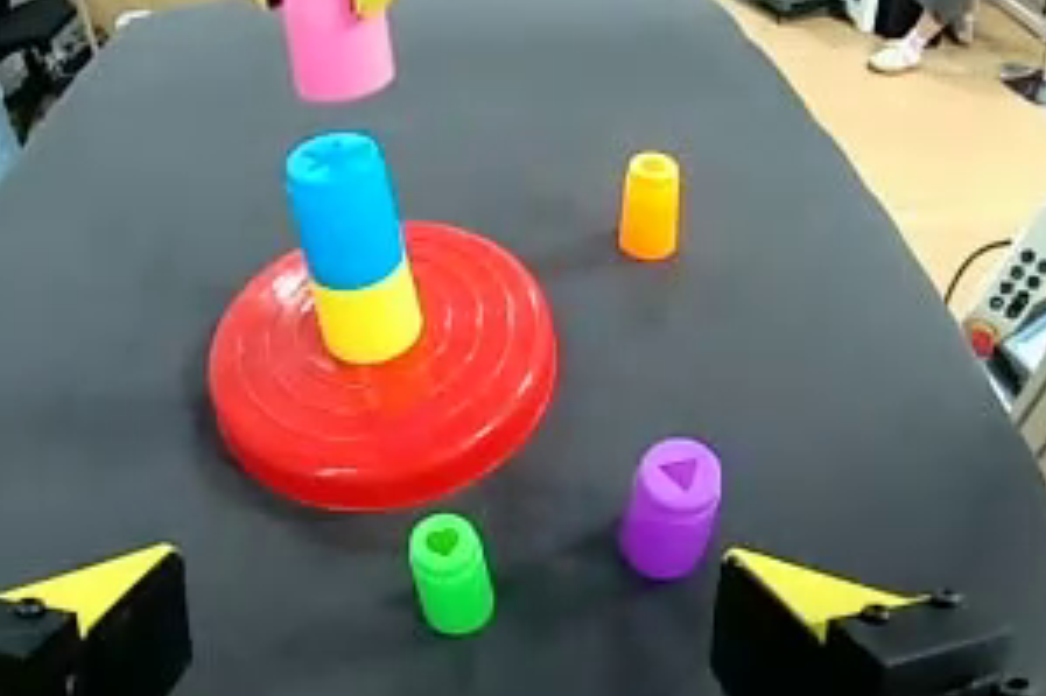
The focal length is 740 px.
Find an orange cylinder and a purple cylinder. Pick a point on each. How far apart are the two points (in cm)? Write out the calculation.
Orange cylinder: pixel (648, 180), depth ~ 38.0 cm
Purple cylinder: pixel (673, 505), depth ~ 23.7 cm
Offset across the image ~ 13.6 cm
Depth offset = 38.0 - 23.7 = 14.3 cm
Straight-line distance = sqrt(offset across the image**2 + depth offset**2) = sqrt(13.6**2 + 14.3**2) = 19.7 cm
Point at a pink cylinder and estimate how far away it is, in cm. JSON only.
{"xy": [337, 50], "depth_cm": 26.3}
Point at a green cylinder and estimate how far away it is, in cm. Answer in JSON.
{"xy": [449, 547], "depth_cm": 24.4}
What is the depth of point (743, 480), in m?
0.30
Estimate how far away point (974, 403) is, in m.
0.30
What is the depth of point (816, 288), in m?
0.38
